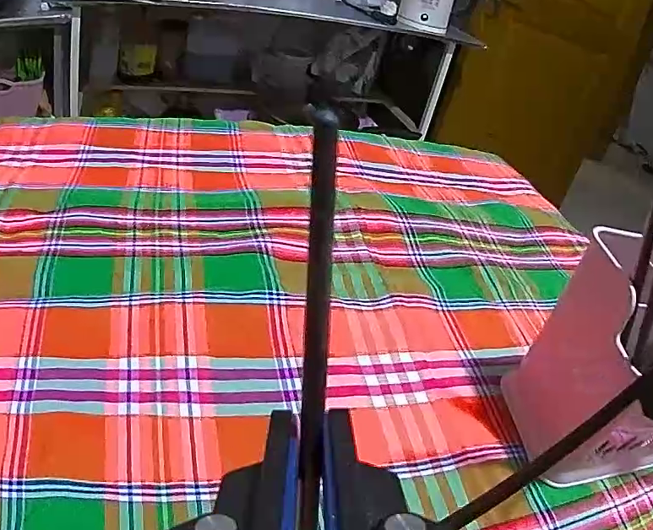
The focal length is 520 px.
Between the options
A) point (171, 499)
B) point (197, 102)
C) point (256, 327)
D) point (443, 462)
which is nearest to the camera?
point (171, 499)

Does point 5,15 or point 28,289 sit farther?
point 5,15

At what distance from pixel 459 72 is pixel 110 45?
41.30 inches

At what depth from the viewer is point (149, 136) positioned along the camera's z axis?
53.6 centimetres

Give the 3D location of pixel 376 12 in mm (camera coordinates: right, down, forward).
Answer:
(143, -705, 1326)

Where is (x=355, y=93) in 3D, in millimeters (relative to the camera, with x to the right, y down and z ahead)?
(98, -572, 1667)

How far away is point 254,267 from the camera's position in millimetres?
380

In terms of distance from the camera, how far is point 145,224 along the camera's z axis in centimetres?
39.5

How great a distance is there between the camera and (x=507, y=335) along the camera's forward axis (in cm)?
40.0

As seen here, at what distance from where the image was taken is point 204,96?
151.3cm

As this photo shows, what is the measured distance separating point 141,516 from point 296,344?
15.4 cm

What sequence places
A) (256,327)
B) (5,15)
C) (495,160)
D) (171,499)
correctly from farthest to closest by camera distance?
(5,15) → (495,160) → (256,327) → (171,499)

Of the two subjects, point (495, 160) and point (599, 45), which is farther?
point (599, 45)

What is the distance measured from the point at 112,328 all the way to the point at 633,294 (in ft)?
1.005

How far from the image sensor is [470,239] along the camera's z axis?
0.488m

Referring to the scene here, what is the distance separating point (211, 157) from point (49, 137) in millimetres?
181

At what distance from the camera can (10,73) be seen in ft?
3.257

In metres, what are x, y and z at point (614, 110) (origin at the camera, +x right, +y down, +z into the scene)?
(1.901, -1.038, 2.951)

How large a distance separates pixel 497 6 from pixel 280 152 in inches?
47.46

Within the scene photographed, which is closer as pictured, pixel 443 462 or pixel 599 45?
pixel 443 462

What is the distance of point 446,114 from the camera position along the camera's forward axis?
5.226ft

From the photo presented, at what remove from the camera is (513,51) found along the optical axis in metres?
1.515

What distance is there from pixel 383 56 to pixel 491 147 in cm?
49.7
